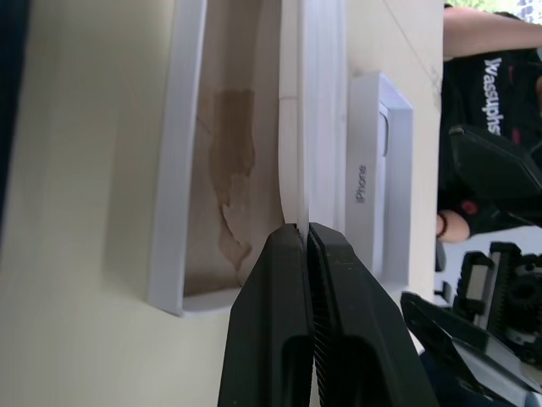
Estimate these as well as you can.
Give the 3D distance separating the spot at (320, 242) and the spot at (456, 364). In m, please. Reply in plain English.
Straight line: 0.091 meters.
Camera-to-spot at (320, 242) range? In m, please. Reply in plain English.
Maybe 0.079 meters.
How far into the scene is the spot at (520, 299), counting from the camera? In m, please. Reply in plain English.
Somewhere near 0.150 meters.
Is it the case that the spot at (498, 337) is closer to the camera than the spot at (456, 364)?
nope
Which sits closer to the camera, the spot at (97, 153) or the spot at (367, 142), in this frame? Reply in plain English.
The spot at (97, 153), it seems.
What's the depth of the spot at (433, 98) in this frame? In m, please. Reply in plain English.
The depth is 0.457 meters.
